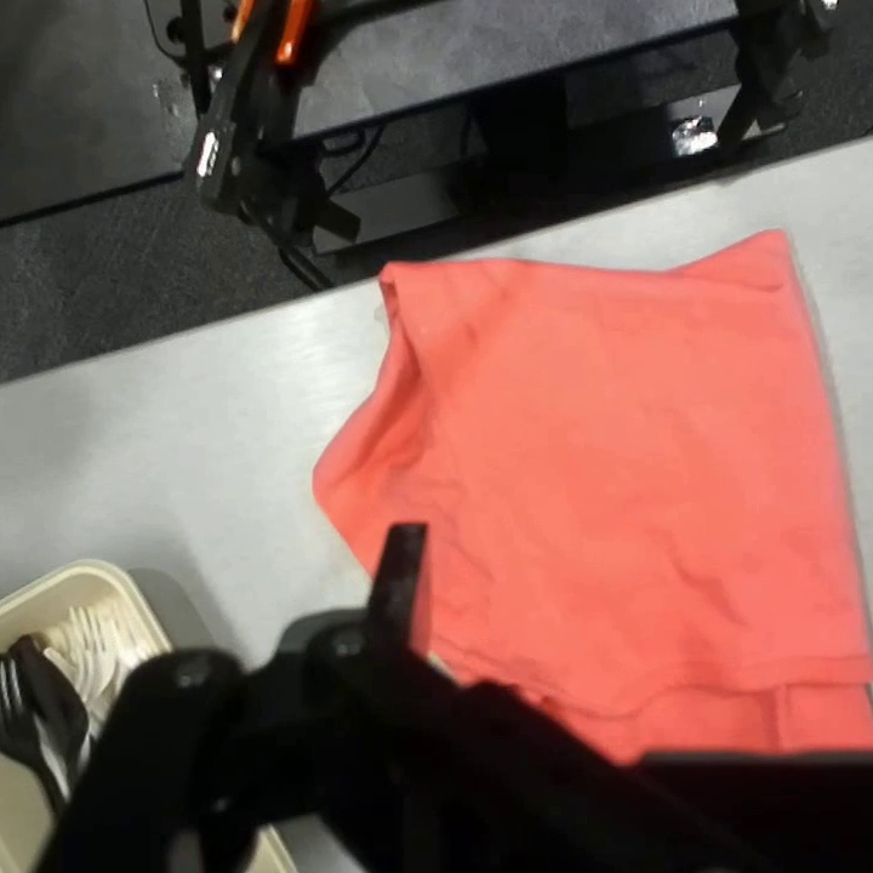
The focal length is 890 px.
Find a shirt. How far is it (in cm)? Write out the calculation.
Pixel: (611, 437)
Opposite edges: (337, 531), (847, 487)
Size in pixels = √((847 - 337)² + (531 - 487)²) = 512 px
Real size ≈ 25.7 cm
Distance = focal length · real size / size in pixels = 890 · 25.7 / 512 = 44.7 cm
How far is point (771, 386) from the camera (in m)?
0.415
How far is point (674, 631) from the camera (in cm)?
44.1
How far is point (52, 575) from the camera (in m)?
0.457
